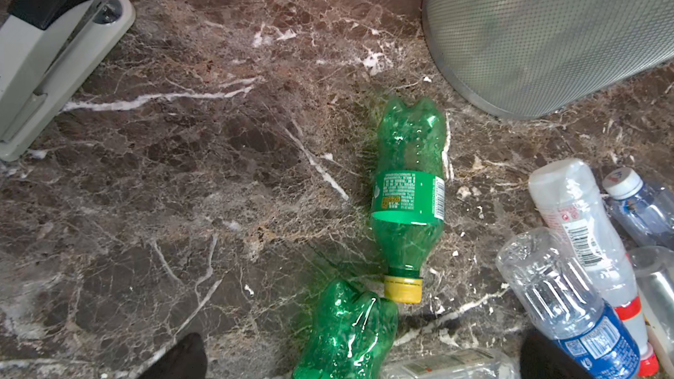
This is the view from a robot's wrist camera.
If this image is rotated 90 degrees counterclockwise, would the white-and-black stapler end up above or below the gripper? Below.
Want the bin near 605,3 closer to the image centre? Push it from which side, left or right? Right.
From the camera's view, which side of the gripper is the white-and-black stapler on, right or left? Left.
